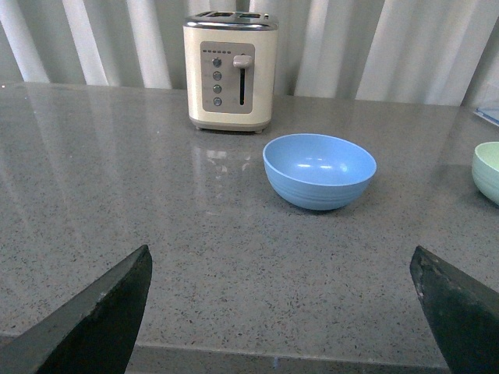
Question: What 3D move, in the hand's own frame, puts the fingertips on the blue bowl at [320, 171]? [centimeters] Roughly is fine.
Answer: 9 cm to the right / 12 cm down / 32 cm forward.

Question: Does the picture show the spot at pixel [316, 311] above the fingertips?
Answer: No.

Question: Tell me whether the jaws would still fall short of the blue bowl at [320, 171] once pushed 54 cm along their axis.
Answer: No.

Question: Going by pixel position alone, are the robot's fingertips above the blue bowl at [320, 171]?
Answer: No.

